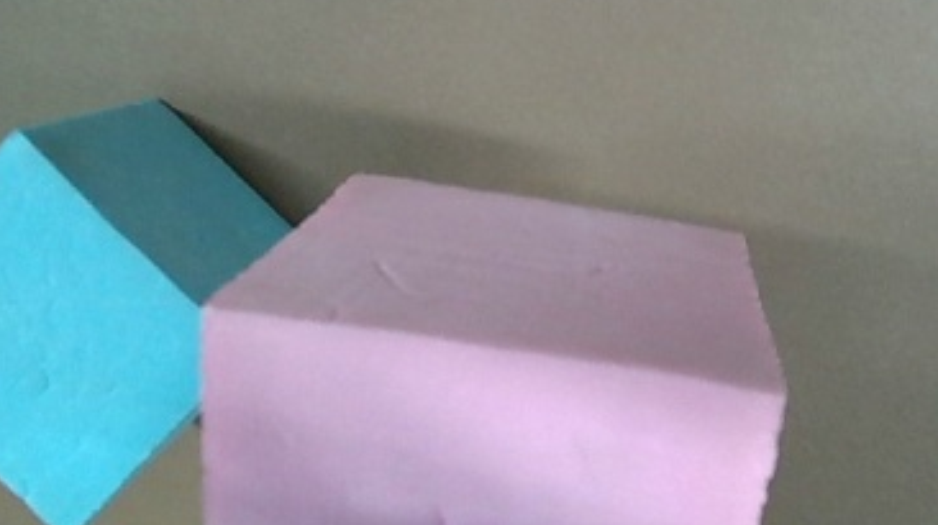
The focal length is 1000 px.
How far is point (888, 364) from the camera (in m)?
0.24
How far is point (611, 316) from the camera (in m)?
0.12
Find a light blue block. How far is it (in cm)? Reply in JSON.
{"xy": [34, 321], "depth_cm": 19.0}
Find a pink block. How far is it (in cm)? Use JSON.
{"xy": [495, 411], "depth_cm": 10.6}
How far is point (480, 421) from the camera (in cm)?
10.7
